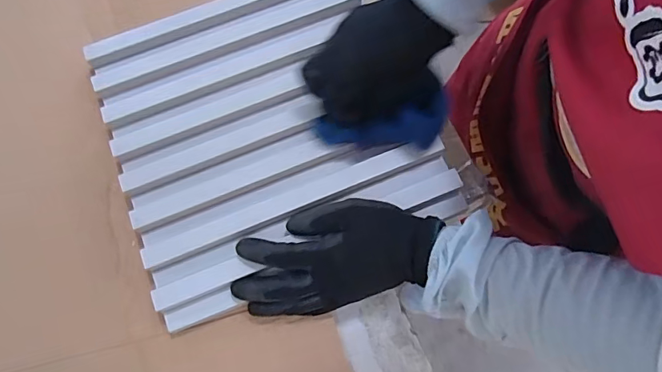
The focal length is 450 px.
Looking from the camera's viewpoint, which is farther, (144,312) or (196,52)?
(196,52)

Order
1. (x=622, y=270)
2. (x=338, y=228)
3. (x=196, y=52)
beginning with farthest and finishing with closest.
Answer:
(x=196, y=52) > (x=338, y=228) > (x=622, y=270)

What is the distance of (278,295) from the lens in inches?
14.60

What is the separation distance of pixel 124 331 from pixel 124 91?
0.228m

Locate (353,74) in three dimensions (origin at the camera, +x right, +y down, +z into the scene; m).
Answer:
(0.018, -0.092, 0.376)

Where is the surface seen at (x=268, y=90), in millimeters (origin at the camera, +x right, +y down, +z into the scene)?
(-62, -93, 444)

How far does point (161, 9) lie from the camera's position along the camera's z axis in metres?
0.570

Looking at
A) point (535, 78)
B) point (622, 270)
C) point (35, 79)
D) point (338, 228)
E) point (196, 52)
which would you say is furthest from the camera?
point (35, 79)

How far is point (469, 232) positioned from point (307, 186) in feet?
0.481

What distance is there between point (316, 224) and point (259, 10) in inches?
9.61

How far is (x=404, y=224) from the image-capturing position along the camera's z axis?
371 mm

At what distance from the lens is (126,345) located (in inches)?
15.06

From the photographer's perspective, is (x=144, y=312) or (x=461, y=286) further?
(x=144, y=312)

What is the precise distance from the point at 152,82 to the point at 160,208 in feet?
0.439

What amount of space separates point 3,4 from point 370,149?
0.444 m

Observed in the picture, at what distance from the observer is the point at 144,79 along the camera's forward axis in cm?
45.0

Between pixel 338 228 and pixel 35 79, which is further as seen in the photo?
pixel 35 79

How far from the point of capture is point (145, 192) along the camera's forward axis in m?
0.417

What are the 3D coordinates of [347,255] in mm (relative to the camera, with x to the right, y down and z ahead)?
(13, 56, 362)

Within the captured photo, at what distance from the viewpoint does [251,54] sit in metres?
0.456

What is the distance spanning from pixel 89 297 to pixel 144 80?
21.2cm

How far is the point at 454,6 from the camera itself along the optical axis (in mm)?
324

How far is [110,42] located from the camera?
45.6 cm
